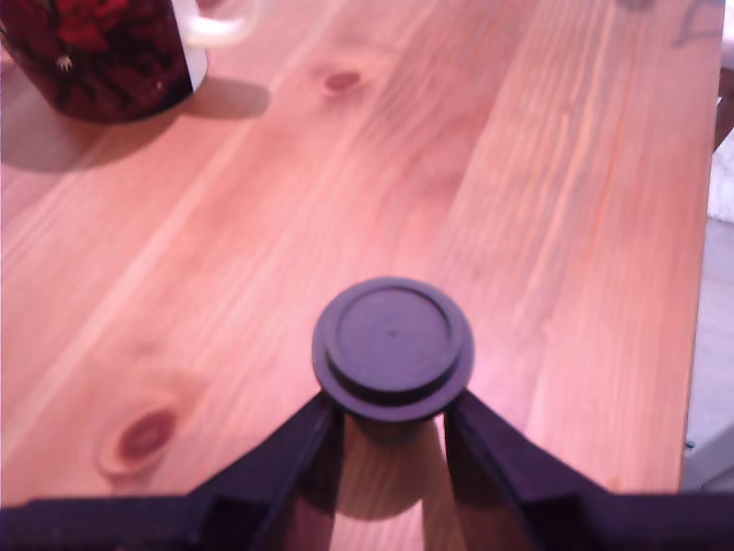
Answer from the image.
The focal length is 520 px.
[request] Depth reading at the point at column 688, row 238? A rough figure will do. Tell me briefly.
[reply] About 0.18 metres.
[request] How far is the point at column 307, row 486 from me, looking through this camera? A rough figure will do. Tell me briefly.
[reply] I'd say 0.09 metres.
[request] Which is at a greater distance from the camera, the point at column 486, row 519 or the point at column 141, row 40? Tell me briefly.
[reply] The point at column 141, row 40 is further away.
